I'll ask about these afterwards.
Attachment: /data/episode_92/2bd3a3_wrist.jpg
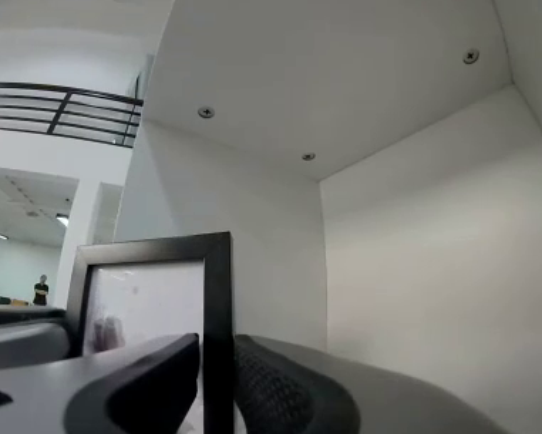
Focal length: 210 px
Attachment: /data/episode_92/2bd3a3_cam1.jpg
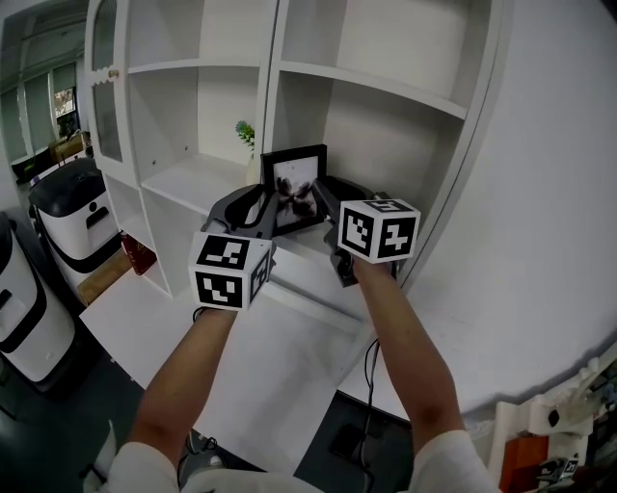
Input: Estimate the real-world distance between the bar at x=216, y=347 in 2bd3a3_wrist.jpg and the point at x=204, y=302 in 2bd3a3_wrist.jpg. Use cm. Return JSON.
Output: {"estimate_cm": 2.6}
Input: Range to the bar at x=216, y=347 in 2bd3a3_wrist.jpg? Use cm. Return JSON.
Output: {"estimate_cm": 9.9}
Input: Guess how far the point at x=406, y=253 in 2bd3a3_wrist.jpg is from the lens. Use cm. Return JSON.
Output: {"estimate_cm": 20.0}
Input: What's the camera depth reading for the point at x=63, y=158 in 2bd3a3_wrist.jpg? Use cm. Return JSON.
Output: {"estimate_cm": 145.1}
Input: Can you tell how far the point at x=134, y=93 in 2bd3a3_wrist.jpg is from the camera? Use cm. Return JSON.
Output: {"estimate_cm": 265.1}
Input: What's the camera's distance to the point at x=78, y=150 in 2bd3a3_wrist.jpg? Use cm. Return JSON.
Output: {"estimate_cm": 156.3}
